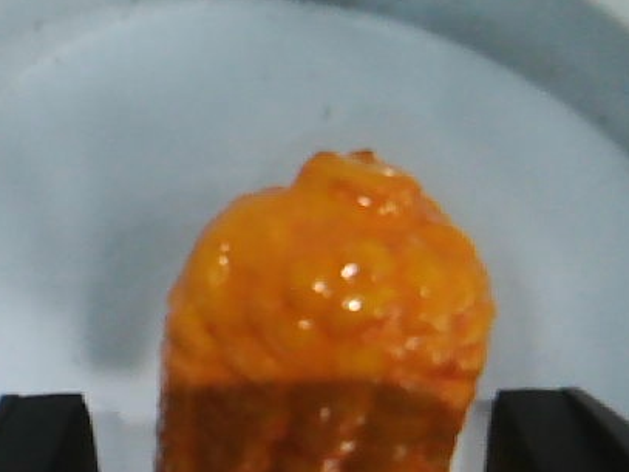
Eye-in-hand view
Need depth of the spot at 37,389 from the camera. No need to be exact. Write numbers in words. fourteen centimetres
Need depth of the spot at 458,240 from the camera. No need to be exact. Write numbers in words. ten centimetres
Need depth of the spot at 615,36 from the camera. No need to be exact. Write numbers in words. twelve centimetres
Need depth of the spot at 456,33 from the camera. No need to be exact. Write numbers in words. twelve centimetres
Need depth of the spot at 410,365 from the camera. No need to be exact. Write numbers in words. ten centimetres
Need depth of the spot at 67,440 from the camera. No need to be exact. Write numbers in words. ten centimetres
